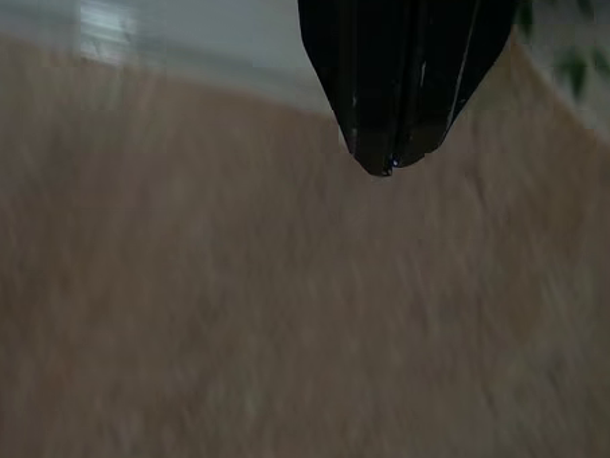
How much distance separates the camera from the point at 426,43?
0.069m

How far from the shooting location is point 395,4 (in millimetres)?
66

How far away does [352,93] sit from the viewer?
7.8 centimetres

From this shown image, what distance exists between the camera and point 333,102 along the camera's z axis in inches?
3.41

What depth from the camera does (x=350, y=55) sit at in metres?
0.071

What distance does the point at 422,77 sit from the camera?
0.241ft
